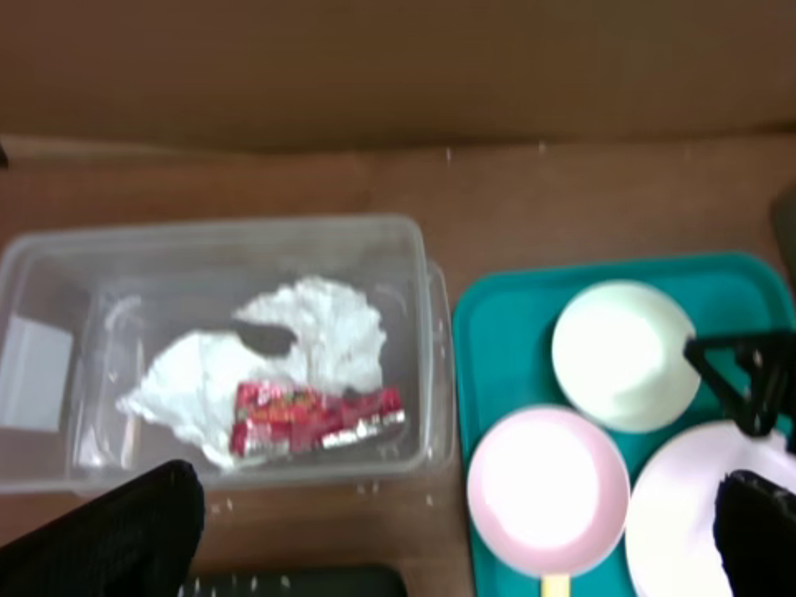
### Robot, how far are your fingertips from the red snack wrapper in mm?
Distance from the fingertips to the red snack wrapper: 364 mm.

### Robot, how far are your fingertips from the white bowl seen at (627, 375) in mm?
Distance from the fingertips to the white bowl seen at (627, 375): 400 mm.

